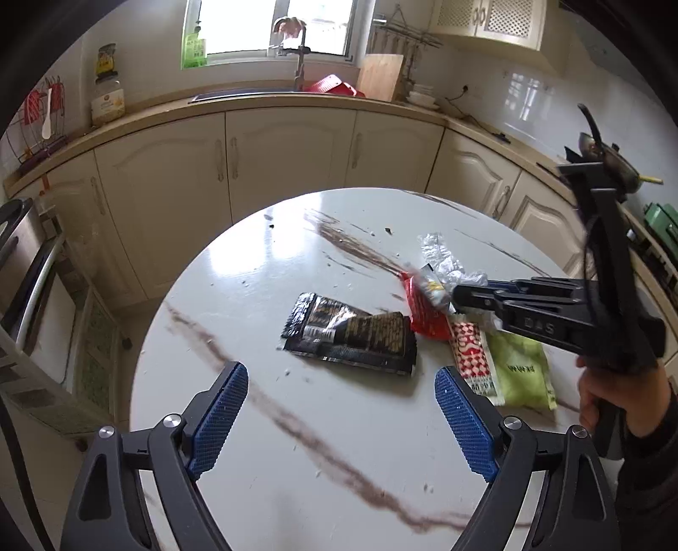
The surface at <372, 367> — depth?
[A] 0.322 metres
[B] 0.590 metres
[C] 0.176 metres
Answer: [C]
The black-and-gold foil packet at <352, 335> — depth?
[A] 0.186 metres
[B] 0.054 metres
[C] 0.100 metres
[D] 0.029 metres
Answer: [A]
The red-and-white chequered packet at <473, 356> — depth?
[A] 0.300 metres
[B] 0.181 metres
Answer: [B]
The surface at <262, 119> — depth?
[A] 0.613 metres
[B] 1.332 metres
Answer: [A]
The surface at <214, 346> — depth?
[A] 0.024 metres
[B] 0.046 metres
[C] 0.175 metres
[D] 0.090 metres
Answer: [C]
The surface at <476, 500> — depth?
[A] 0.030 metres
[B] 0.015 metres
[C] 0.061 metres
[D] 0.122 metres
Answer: [D]
